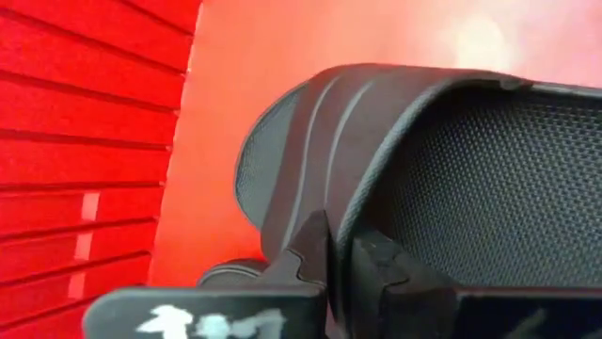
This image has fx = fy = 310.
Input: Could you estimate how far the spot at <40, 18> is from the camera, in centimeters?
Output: 16.6 cm.
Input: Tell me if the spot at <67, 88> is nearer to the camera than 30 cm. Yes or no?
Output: Yes.
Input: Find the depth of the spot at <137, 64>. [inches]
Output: 8.5 in.
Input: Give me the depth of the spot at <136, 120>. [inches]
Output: 8.9 in.
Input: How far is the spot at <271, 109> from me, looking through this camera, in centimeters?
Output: 17.0 cm.
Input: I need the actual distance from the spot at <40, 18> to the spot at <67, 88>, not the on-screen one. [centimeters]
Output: 3.8 cm.
